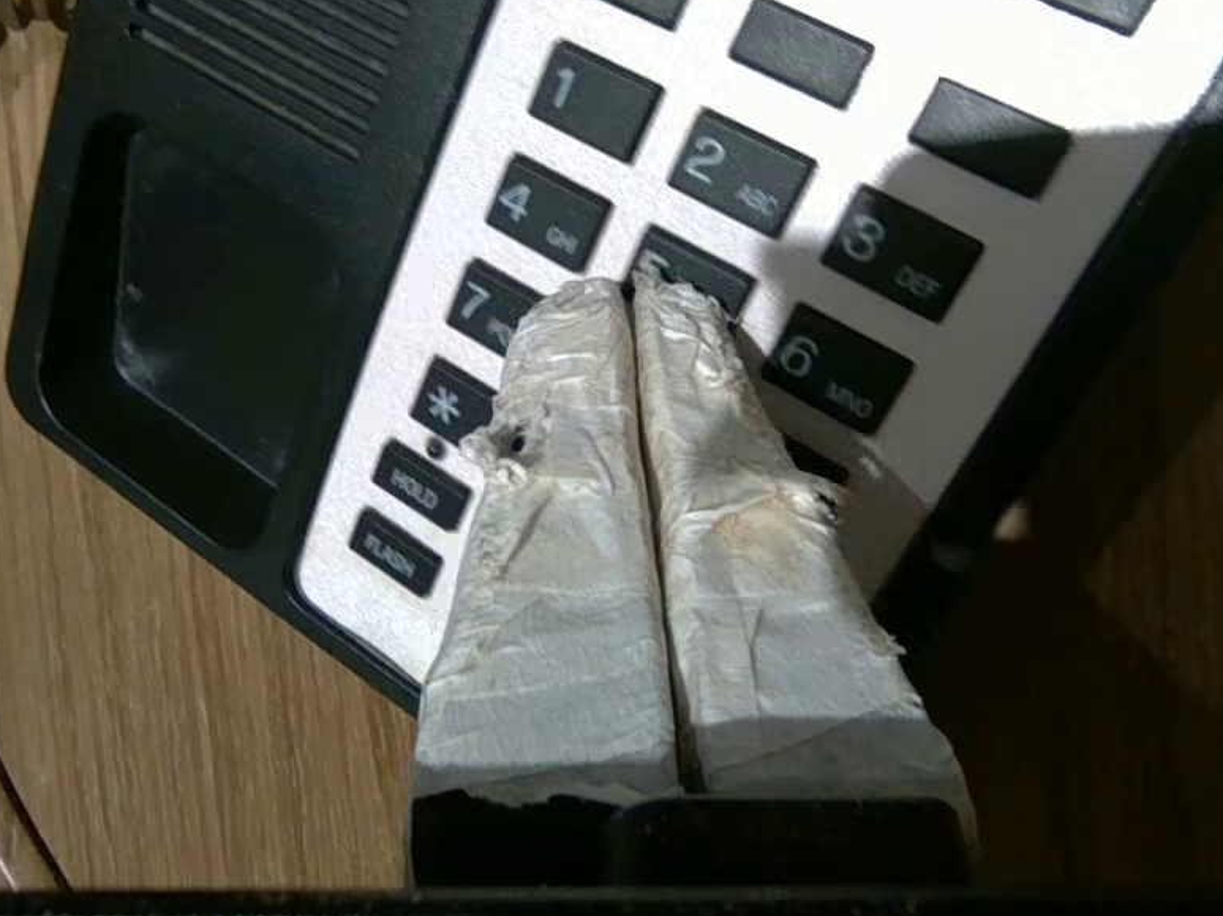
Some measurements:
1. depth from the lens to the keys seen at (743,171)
11.1 cm
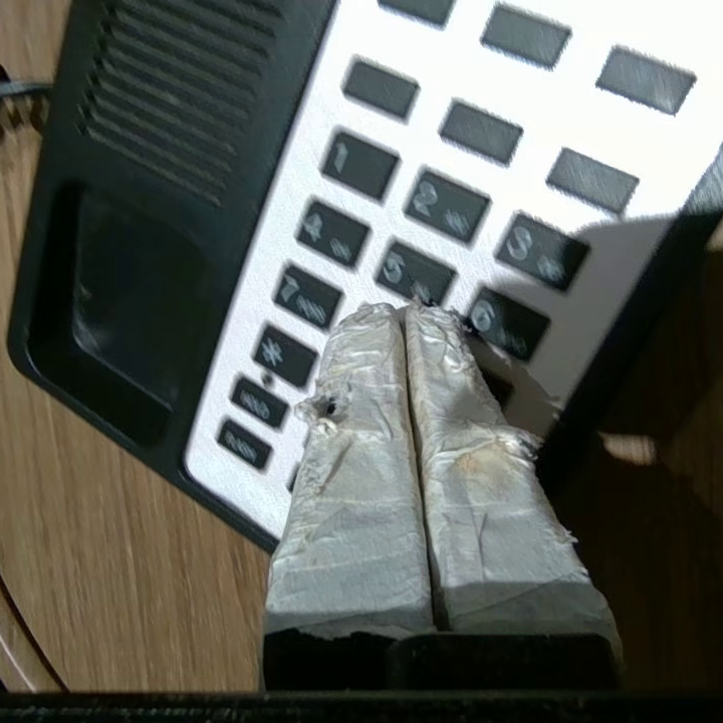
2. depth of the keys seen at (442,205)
11.9 cm
